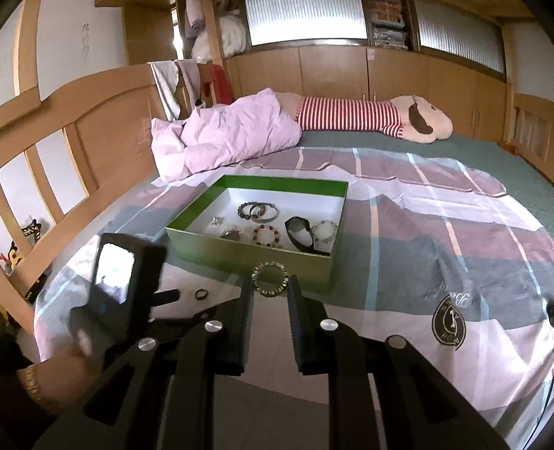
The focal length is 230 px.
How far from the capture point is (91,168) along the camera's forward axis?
19.06 inches

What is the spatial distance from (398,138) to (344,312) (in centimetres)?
91.3

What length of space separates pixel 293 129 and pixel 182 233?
61.1 cm

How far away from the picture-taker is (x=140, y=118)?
0.64 metres

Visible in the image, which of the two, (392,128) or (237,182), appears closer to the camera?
(237,182)

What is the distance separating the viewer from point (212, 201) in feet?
1.54

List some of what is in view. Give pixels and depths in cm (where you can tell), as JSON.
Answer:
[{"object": "ring", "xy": [201, 294]}, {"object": "black strap", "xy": [300, 233], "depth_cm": 40.0}, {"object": "beaded bracelet", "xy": [269, 279]}, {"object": "red-beaded bracelet", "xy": [267, 235]}, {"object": "pale bracelet", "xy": [324, 230]}]

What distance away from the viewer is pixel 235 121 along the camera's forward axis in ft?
2.44

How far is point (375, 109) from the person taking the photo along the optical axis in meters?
0.91

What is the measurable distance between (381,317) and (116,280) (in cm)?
29.8

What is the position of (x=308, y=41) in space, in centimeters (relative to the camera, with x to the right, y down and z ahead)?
(19.2, -109.2, 99.6)

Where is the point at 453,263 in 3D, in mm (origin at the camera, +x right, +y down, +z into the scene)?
(284, 62, 277)

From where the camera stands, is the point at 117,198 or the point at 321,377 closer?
the point at 321,377

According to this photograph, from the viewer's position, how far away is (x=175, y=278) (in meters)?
0.35

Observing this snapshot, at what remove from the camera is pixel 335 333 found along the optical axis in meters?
0.07

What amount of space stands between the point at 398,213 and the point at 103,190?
0.79 meters

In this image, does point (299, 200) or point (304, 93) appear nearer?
point (299, 200)

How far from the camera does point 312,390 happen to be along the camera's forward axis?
0.633 ft
